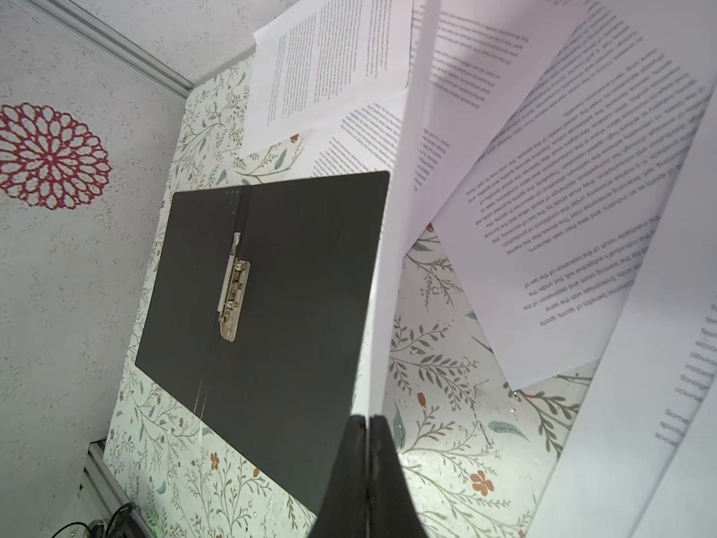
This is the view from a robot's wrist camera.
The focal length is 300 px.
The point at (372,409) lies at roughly 14.0 cm from the camera.
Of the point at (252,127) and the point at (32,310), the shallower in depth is the point at (252,127).
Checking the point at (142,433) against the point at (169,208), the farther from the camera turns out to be the point at (169,208).
